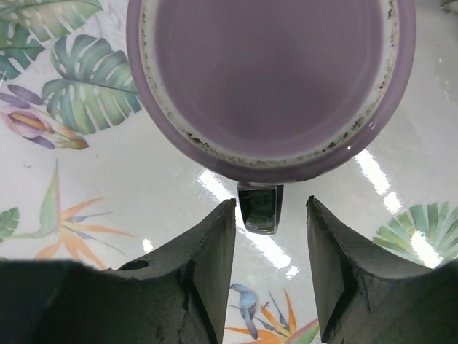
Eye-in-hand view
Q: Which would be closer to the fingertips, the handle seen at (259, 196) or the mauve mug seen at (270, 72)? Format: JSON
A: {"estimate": "handle"}
